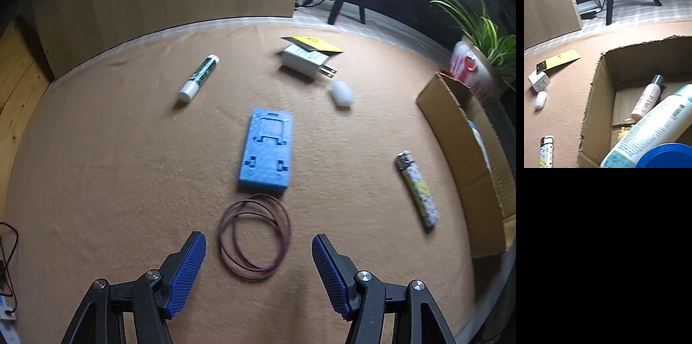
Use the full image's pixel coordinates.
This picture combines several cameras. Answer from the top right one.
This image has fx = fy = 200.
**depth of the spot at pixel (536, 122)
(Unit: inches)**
13.3 in.

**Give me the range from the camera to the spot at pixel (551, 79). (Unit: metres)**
0.405 m.

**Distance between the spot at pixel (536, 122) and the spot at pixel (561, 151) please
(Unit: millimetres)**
95 mm.

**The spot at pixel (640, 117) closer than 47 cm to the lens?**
Yes.

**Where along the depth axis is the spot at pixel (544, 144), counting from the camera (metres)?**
0.280 m.

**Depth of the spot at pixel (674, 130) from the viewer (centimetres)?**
18.3 cm.

